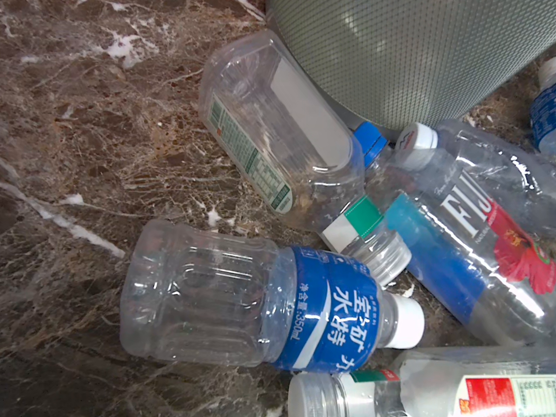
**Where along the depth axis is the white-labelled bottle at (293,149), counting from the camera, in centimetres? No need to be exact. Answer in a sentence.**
The white-labelled bottle at (293,149) sits 19 centimetres from the camera.

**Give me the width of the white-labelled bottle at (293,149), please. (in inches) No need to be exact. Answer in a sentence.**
The width of the white-labelled bottle at (293,149) is 3 inches.

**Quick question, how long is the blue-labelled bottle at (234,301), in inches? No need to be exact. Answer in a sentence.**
Along its longest axis, the blue-labelled bottle at (234,301) measures 6 inches.

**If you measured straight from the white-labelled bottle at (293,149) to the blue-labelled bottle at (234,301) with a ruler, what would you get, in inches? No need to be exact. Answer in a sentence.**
A straight line from the white-labelled bottle at (293,149) to the blue-labelled bottle at (234,301) would be 4 inches long.

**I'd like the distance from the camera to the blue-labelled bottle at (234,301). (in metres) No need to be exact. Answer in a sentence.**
Seen from the camera, the blue-labelled bottle at (234,301) lies at a depth of 0.15 metres.

